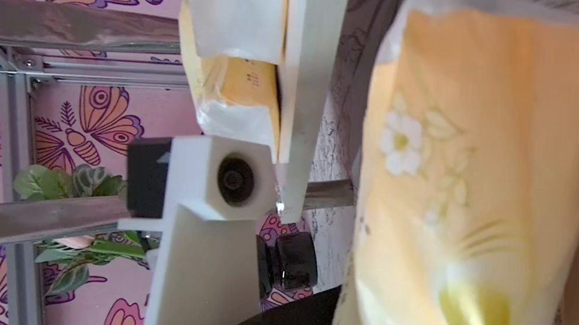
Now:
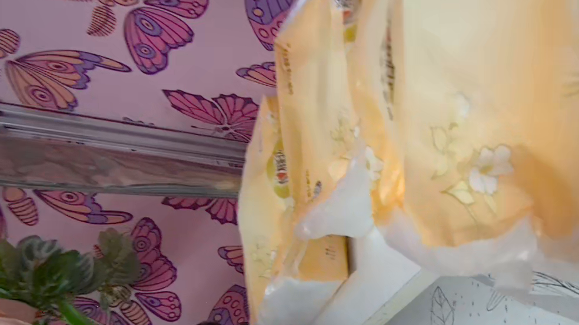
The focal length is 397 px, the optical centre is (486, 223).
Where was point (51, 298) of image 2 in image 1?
hidden
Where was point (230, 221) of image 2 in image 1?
hidden
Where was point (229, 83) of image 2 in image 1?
hidden
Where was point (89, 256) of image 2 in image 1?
hidden
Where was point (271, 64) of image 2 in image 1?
out of view
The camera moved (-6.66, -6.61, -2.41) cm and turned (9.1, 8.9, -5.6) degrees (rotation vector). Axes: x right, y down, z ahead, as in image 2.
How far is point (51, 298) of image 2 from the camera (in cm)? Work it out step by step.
Match in image 1: hidden, so can't triangulate
Estimated depth ≈ 47.1 cm
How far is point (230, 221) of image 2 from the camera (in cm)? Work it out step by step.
Match in image 1: hidden, so can't triangulate
Estimated depth ≈ 78.4 cm
